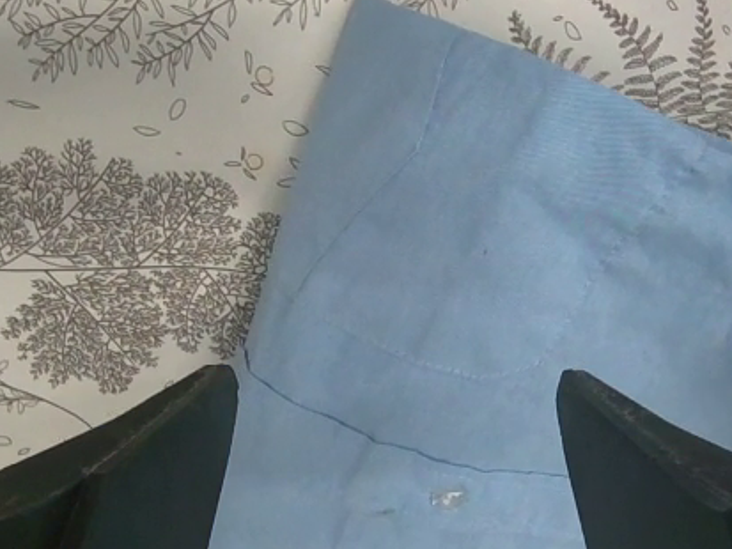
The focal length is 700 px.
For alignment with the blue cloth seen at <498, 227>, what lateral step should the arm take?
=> Right 3.1 centimetres.
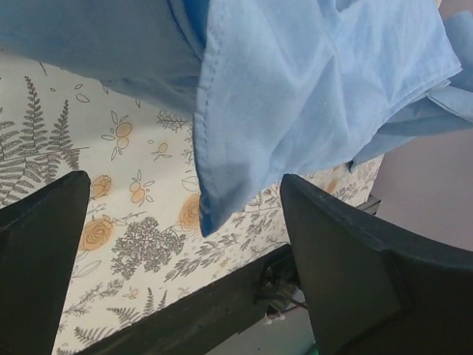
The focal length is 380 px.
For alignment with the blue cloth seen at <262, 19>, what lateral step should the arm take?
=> Right 2.7 centimetres.
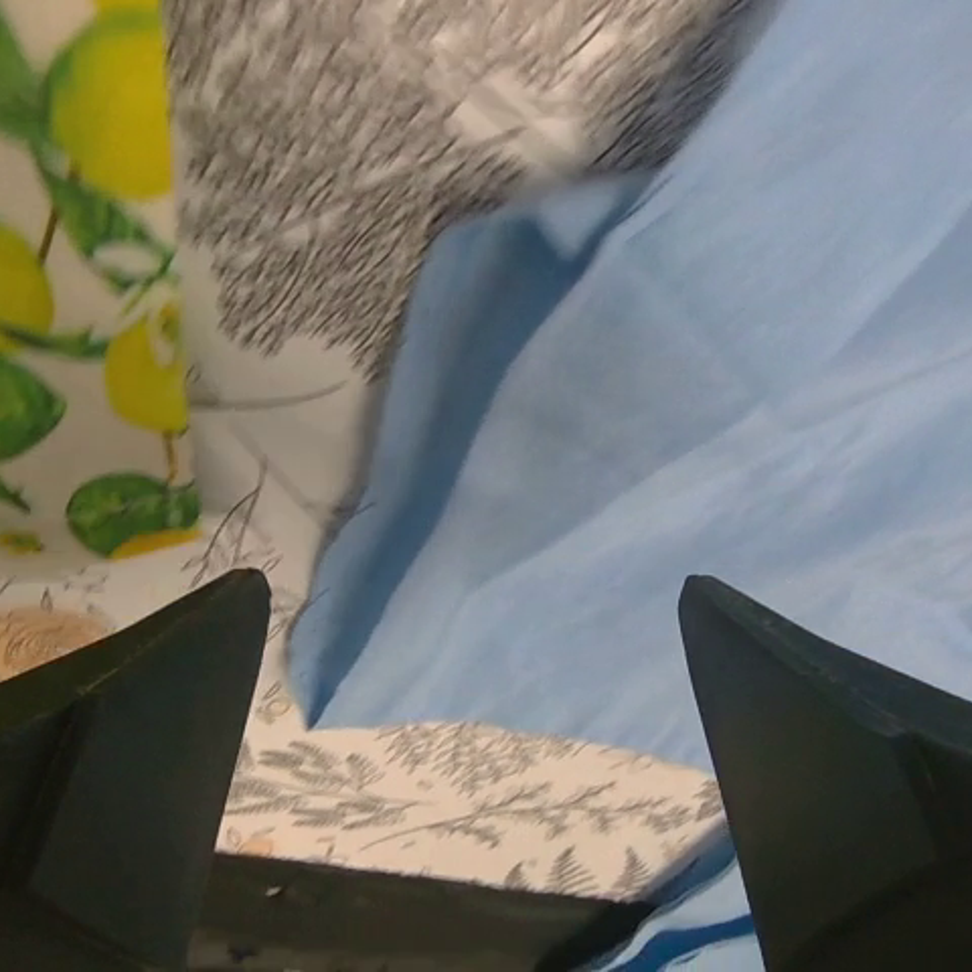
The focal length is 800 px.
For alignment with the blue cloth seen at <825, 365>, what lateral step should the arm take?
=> Right 7.8 centimetres.
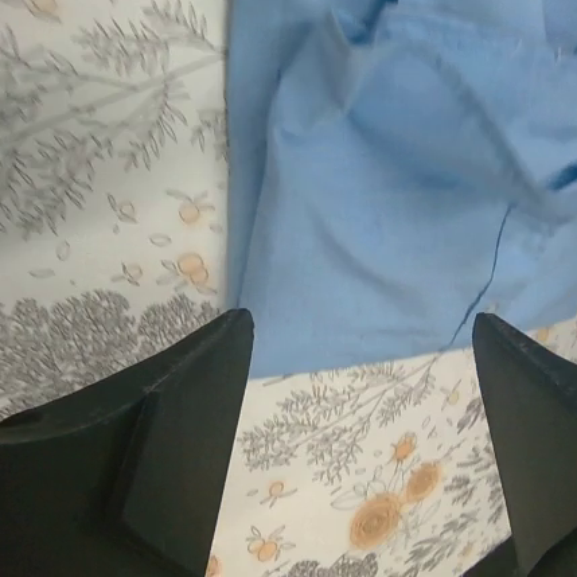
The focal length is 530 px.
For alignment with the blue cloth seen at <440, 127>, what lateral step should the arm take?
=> Right 3.3 centimetres.
